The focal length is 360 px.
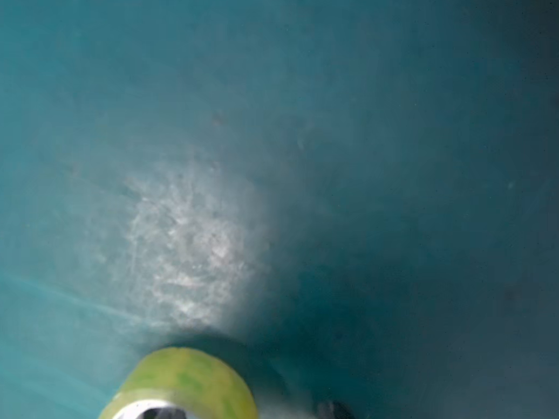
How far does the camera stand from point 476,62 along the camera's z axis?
0.086 metres

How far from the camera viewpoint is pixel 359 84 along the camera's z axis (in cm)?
8.8

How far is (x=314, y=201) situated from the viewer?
9.2 centimetres

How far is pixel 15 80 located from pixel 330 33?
0.082 m

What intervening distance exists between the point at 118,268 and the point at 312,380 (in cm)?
6.1

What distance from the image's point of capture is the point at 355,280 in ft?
0.308

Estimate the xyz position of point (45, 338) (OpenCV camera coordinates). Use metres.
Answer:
(-0.072, 0.037, 0.102)

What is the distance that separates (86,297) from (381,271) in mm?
82

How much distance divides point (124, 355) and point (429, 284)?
0.282ft

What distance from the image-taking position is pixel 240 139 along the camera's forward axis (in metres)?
0.091

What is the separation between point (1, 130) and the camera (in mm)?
94

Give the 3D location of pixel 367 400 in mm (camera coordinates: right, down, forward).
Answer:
(23, 48, 98)

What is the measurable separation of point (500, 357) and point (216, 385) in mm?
72

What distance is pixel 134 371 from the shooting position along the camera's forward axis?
98 mm

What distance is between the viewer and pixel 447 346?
0.095 m

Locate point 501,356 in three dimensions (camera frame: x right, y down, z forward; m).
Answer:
(0.055, 0.034, 0.094)

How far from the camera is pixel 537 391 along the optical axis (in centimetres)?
9.5

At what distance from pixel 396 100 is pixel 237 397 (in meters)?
0.079
